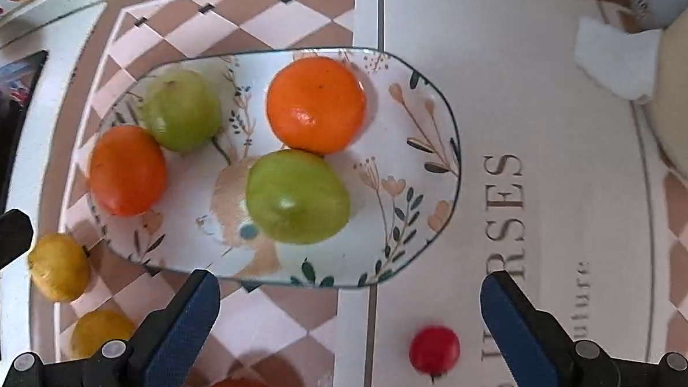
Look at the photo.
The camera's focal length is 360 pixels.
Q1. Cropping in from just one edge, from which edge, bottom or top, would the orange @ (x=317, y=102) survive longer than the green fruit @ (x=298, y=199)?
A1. Bottom

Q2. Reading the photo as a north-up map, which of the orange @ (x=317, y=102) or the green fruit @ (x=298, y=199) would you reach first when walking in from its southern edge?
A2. The green fruit

